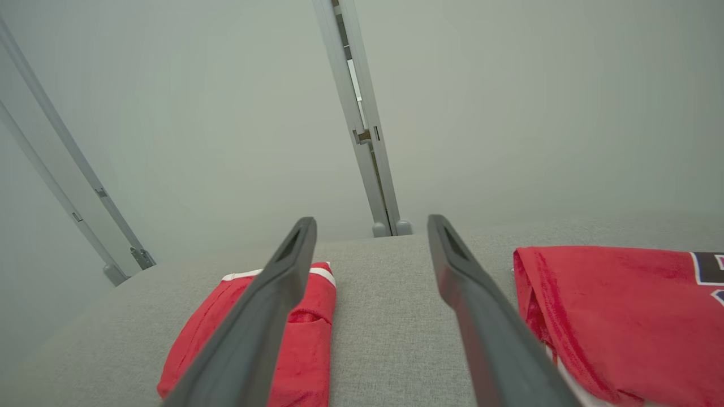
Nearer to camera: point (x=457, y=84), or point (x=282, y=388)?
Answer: Point (x=282, y=388).
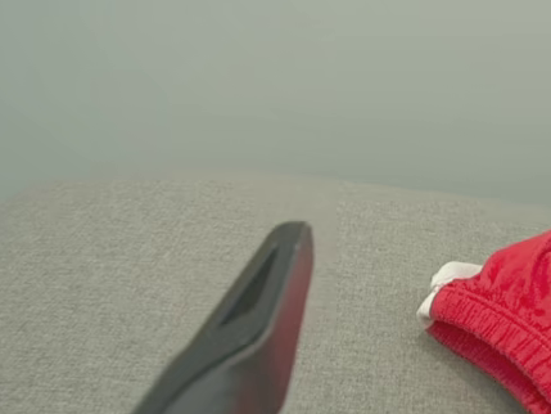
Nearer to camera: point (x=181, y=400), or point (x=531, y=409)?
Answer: Point (x=181, y=400).
